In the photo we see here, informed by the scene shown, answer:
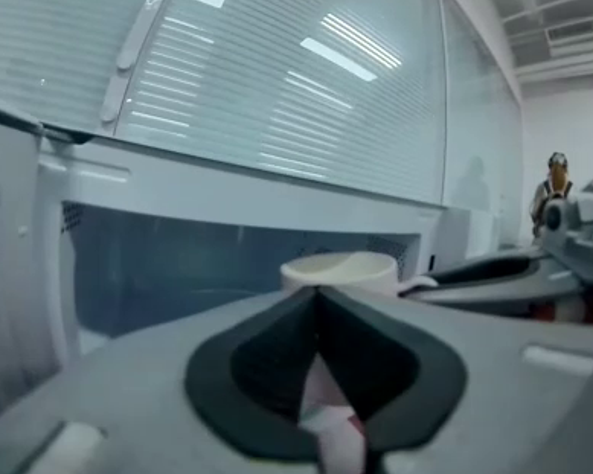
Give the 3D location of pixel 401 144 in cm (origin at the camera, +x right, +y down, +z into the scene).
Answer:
(38.8, -32.5, 74.2)

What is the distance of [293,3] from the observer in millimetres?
417

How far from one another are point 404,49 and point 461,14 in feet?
3.699

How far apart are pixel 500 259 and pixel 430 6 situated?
4.917ft

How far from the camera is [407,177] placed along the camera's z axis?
2.590 ft

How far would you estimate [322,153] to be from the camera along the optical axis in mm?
573

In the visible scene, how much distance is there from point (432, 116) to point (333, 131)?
611 millimetres

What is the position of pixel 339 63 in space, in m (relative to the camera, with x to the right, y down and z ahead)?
(0.126, -0.500, 0.537)

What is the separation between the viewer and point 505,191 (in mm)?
1633

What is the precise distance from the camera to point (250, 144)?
46.1 centimetres

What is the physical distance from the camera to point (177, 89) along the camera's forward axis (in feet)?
1.160

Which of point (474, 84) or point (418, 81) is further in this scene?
point (474, 84)

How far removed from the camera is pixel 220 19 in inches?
13.58

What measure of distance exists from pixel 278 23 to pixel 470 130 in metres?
1.292

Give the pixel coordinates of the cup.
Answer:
[339,272]

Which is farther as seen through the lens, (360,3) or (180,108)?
(360,3)

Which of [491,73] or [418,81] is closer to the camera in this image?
[418,81]

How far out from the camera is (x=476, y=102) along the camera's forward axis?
1.106 m
